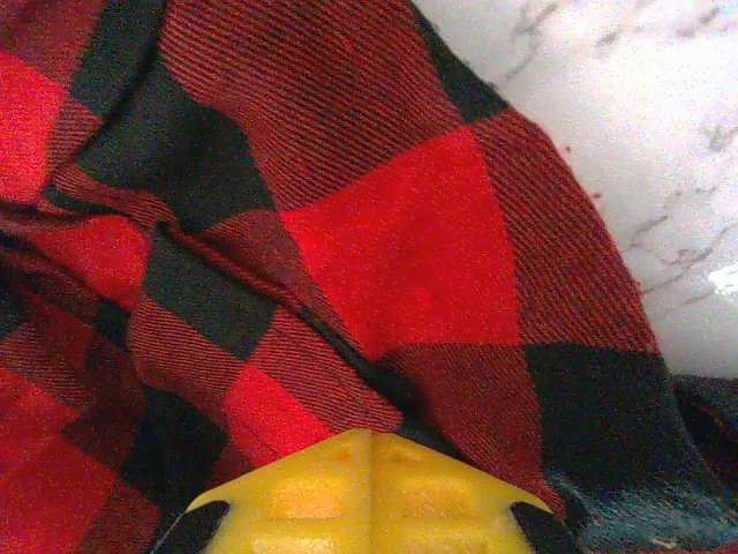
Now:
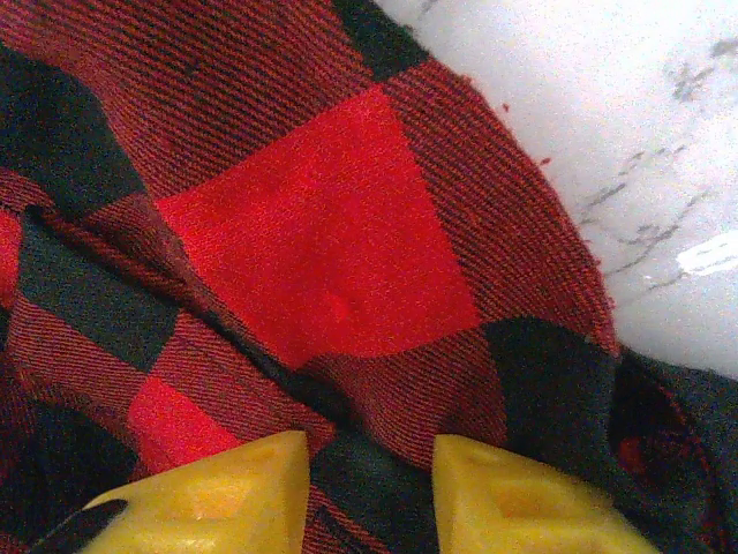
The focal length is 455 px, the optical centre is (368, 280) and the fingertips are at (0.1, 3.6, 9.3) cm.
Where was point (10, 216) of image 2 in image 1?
[140, 230]
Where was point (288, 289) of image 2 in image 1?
[381, 285]
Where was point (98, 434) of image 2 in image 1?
[196, 414]
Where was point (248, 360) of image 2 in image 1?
[334, 350]
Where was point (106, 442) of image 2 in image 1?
[202, 422]
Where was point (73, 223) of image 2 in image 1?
[192, 236]
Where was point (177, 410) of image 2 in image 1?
[268, 394]
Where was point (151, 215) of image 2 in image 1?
[272, 225]
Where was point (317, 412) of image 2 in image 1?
[388, 400]
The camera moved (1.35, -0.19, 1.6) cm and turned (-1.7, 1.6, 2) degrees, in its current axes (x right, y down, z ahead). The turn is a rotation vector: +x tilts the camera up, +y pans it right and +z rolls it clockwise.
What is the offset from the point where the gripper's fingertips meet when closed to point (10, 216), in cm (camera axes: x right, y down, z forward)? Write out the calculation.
In image 1: (140, 230)
Lens distortion: small
Without the rotation = (140, 230) rotated by (1.7, -1.6, -2) degrees = (121, 224)
Parallax in x = 121 - 10 = 111 px
Pixels from centre = 121 - 368 = -247 px
Depth = (focal length * move right - pixels from centre * move ahead) / parallax = (455 * 1.35 - (-247) * 1.6) / 111 = (614.25 - (-395.2)) / 111 = 1009.45 / 111 = 9.1 cm
Right of the camera = (x - centre x) * depth / focal length = (10 - 368) * 9.1 / 455 = -7.2 cm
Down from the camera = (y - centre y) * depth / focal length = (216 - 280) * 9.1 / 455 = -1.3 cm
From the fingertips = (right, down, depth) - fingertips = (-7.2, -1.3, 9.1) - (0.1, 3.6, 9.3) = (-7.3, -4.9, -0.2) cm
Is that point where the fingertips would close? no
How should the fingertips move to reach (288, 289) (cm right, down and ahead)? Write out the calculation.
In image 1: (381, 285)
Lens distortion: small
Without the rotation = (381, 285) rotated by (1.7, -1.6, -2) degrees = (368, 271)
Parallax in x = 368 - 288 = 80 px
Pixels from centre = 368 - 368 = 0 px
Depth = (focal length * move right - pixels from centre * move ahead) / parallax = (455 * 1.35 - 0 * 1.6) / 80 = (614.25 - 0) / 80 = 614.25 / 80 = 7.7 cm
Right of the camera = (x - centre x) * depth / focal length = (288 - 368) * 7.7 / 455 = -1.4 cm
Down from the camera = (y - centre y) * depth / focal length = (289 - 280) * 7.7 / 455 = 0.2 cm
From the fingertips = (right, down, depth) - fingertips = (-1.4, 0.2, 7.7) - (0.1, 3.6, 9.3) = (-1.5, -3.4, -1.6) cm
Is that point where the fingertips would close? no
